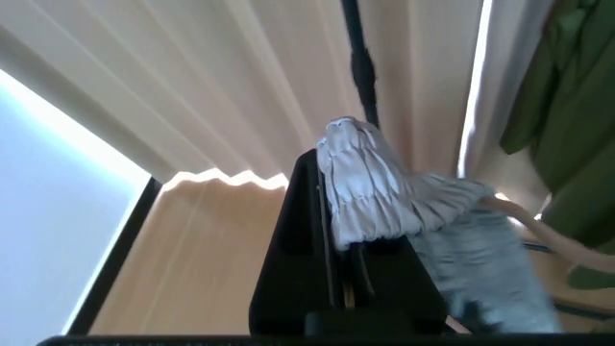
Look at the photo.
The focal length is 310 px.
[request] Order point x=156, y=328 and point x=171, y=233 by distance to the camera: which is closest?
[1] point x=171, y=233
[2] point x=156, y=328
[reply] [2]
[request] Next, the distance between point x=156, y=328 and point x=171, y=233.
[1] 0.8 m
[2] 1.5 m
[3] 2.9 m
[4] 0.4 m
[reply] [4]
